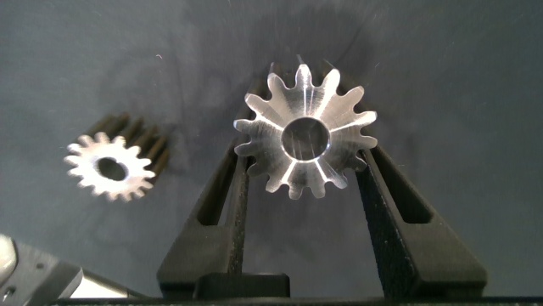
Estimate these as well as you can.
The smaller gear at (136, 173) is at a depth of 141 mm.
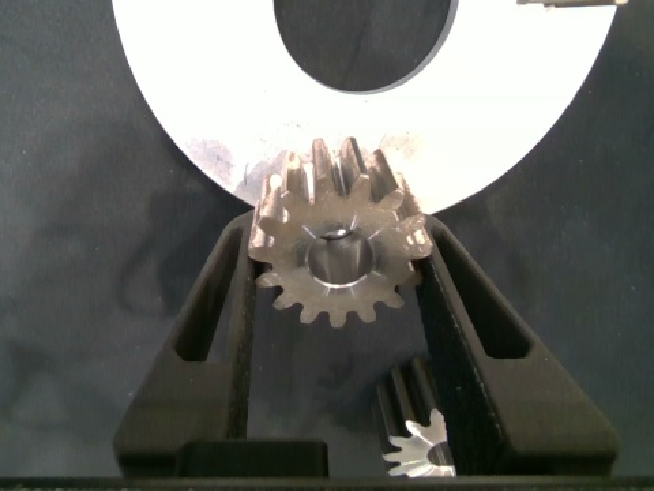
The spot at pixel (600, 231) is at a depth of 164 mm.
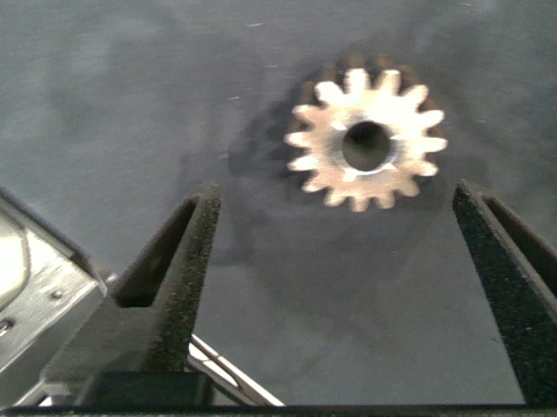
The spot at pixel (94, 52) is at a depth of 119 mm.
